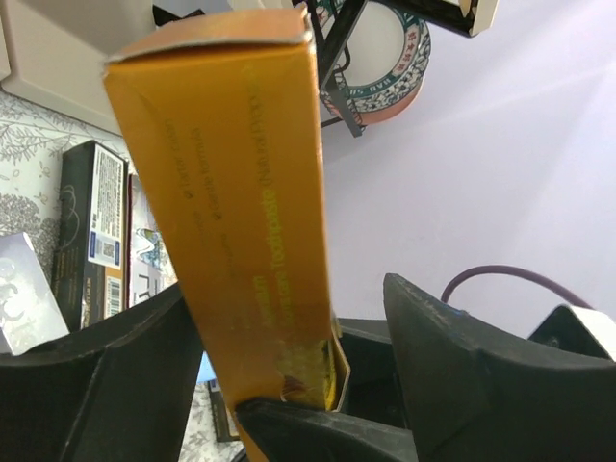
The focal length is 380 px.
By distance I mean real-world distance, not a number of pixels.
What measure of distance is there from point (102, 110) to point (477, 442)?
0.443 metres

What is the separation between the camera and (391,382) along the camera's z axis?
189 mm

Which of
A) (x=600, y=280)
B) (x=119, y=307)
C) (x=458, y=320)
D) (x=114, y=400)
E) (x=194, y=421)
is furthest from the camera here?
(x=600, y=280)

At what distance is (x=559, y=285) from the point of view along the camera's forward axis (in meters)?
0.708

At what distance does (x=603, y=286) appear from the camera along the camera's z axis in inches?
27.03

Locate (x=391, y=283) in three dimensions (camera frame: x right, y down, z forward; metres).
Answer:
(0.033, 0.018, 0.139)

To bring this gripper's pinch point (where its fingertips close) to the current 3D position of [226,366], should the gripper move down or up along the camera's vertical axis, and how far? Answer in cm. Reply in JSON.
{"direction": "down", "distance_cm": 2.7}

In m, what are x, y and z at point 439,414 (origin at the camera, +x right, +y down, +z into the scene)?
(0.034, 0.044, 0.091)

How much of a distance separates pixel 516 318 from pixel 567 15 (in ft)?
1.980

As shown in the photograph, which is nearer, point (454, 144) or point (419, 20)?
point (419, 20)

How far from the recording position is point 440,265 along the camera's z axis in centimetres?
78.9

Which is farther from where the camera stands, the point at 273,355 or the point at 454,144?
the point at 454,144

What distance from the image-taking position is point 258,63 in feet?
0.217

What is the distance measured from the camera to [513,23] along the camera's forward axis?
768mm

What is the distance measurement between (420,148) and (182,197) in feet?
2.638

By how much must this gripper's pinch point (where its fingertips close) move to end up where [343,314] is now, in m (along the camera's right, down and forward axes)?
(0.098, 0.161, 0.702)

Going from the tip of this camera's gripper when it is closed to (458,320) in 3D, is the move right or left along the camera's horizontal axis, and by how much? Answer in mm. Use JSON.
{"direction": "right", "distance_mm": 41}

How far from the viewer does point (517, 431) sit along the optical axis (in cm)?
6.1

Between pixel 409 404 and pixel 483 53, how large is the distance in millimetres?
869

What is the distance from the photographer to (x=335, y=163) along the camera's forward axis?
874 millimetres

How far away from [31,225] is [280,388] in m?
0.293

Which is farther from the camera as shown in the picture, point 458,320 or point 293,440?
point 293,440

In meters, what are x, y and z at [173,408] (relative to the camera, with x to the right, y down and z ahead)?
(-0.036, 0.049, 0.105)

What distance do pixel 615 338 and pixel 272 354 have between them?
0.160 meters

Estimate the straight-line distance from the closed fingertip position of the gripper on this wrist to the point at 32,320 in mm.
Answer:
219

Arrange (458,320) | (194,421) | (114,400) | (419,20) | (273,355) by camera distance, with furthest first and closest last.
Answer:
(419,20) → (194,421) → (273,355) → (458,320) → (114,400)

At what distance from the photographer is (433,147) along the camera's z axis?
806mm
